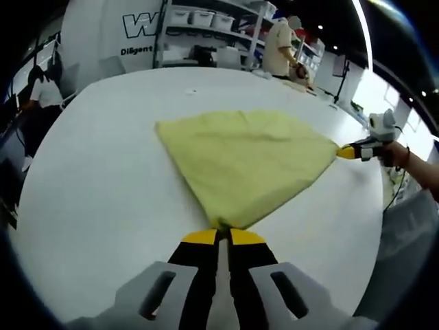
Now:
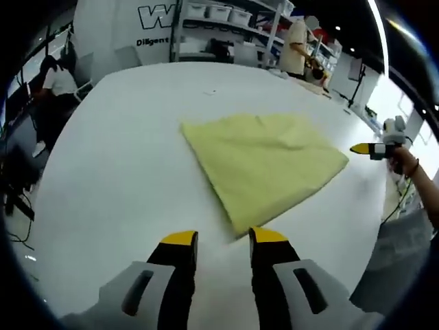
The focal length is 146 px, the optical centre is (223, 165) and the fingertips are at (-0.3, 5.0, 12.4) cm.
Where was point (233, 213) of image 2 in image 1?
[211, 212]
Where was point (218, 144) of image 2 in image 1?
[195, 141]
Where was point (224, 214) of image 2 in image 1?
[205, 214]
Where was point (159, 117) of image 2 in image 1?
[136, 119]
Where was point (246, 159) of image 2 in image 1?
[227, 154]
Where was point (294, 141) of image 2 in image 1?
[280, 134]
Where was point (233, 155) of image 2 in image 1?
[212, 151]
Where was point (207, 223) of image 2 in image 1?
[185, 226]
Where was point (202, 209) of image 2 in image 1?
[179, 210]
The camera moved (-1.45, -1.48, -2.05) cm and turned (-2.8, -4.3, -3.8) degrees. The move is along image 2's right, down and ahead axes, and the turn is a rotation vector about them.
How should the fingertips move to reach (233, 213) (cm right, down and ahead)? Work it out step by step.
Match in image 1: (211, 212)
Lens distortion: too large to triangulate
Estimated depth ~ 16.4 cm
Right of the camera ~ 1.2 cm
Down from the camera ~ 5.7 cm
From the fingertips = (right, down, depth) - fingertips = (1.2, 5.7, 16.4) - (-0.3, 5.0, 12.4) = (1.5, 0.7, 4.0) cm
Between the fingers? no
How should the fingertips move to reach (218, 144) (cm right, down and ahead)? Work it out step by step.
Match in image 1: (195, 141)
Lens distortion: small
Corrected for the turn = (195, 141) rotated by (2.8, 4.3, 3.8) degrees = (208, 132)
Shift in y = 132 - 144 = -12 px
Pixels from centre = 132 - 165 = -33 px
Depth = (focal length * move down - pixels from centre * move ahead) / shift = (146 * (-1.48) - (-33) * (-2.05)) / (-12) = (-216.08 - 67.65) / (-12) = -283.73 / (-12) = 23.6 cm
Right of the camera = (x - centre x) * depth / focal length = (218 - 223) * 23.6 / 146 = -0.8 cm
Down from the camera = (y - centre y) * depth / focal length = (144 - 165) * 23.6 / 146 = -3.4 cm
From the fingertips = (right, down, depth) - fingertips = (-0.8, -3.4, 23.6) - (-0.3, 5.0, 12.4) = (-0.5, -8.4, 11.2) cm
Between the fingers? no
